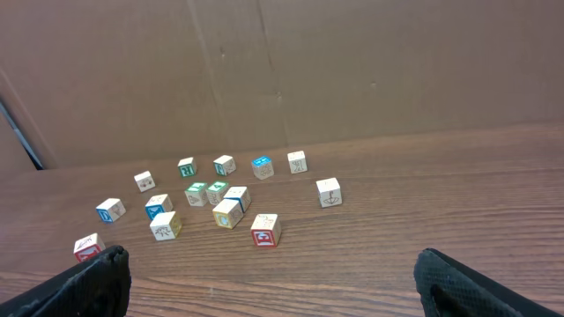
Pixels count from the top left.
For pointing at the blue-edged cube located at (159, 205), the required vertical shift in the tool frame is down.
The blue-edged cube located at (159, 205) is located 430 mm from the end effector's fingertips.
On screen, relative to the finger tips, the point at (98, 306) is lower.
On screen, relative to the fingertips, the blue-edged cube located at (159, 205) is higher.
